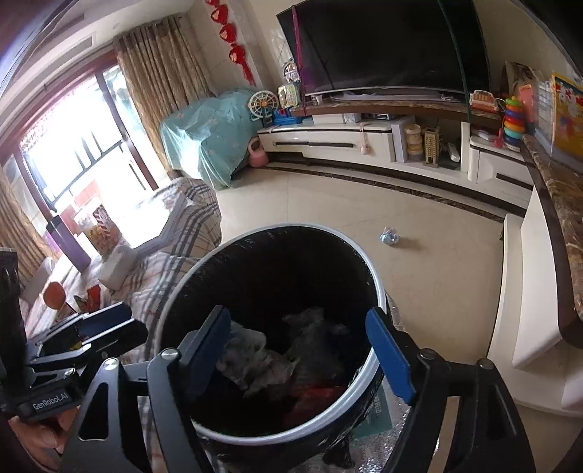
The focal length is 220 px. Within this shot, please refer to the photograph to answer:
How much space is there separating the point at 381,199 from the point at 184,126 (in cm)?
182.3

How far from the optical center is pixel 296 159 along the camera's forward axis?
64.30 inches

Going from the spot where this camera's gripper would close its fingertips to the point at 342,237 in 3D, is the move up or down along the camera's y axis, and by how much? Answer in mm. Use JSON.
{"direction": "up", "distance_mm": 47}

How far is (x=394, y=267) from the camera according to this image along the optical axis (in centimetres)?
73.4

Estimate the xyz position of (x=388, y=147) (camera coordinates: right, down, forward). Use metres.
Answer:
(0.480, -0.534, 1.012)

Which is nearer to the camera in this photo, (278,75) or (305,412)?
(305,412)

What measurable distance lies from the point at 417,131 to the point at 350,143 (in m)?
0.41

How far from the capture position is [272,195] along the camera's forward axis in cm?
141.6

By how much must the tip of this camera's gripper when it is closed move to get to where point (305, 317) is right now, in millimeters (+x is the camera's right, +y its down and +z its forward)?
(10, 46, 137)

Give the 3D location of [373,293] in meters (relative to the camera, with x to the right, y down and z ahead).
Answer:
(0.054, 0.030, 0.149)

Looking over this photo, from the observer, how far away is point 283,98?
56.43 inches

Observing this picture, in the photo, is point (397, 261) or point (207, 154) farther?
point (207, 154)

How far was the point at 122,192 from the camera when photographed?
2889mm

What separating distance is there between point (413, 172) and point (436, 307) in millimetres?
746

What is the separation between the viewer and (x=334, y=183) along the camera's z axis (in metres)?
1.28

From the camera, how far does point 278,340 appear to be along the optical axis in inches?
10.15

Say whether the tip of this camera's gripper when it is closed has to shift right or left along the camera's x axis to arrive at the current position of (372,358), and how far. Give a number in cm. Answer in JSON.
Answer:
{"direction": "right", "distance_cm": 4.1}

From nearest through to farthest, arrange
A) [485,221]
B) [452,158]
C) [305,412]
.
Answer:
[305,412], [485,221], [452,158]

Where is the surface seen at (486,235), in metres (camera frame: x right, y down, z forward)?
(0.778, -0.060, 0.674)

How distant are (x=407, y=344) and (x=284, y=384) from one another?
17.7 cm

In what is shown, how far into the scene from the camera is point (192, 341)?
0.08 meters

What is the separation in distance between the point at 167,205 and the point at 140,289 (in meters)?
0.22

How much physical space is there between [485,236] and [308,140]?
3.922 feet

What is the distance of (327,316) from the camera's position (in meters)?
0.25

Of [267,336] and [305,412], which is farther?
[267,336]

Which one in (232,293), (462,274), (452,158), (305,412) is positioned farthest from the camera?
(452,158)

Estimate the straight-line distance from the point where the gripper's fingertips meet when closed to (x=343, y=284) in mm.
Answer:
92
